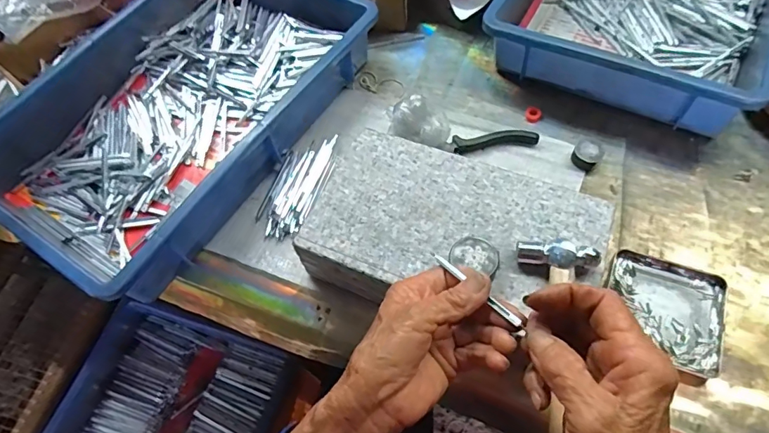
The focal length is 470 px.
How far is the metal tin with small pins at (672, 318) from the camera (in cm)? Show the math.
Endpoints: (683, 265), (683, 383)
True span: about 10.7 cm
Apparent span = 383 - 265 = 118 px
Depth = focal length * true span / apparent span = 470 * 10.7 / 118 = 42.6 cm
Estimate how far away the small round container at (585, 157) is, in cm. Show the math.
Endpoints: (594, 141), (580, 169)
True span: about 3.4 cm
Apparent span = sqrt((594 - 580)^2 + (169 - 141)^2) = 31 px
Depth = focal length * true span / apparent span = 470 * 3.4 / 31 = 51.5 cm
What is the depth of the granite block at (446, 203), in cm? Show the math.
Endpoints: (332, 170), (605, 249)
True span: about 25.9 cm
Apparent span = sqrt((605 - 332)^2 + (249 - 170)^2) = 284 px
Depth = focal length * true span / apparent span = 470 * 25.9 / 284 = 42.9 cm
